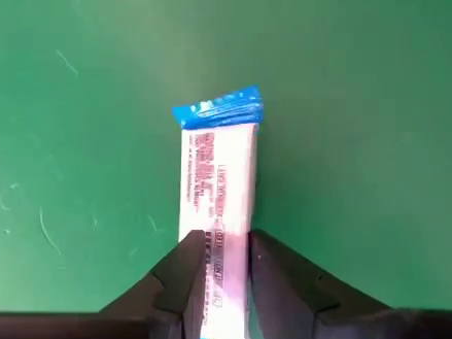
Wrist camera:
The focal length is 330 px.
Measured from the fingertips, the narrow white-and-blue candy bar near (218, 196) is 1.7 centimetres away.
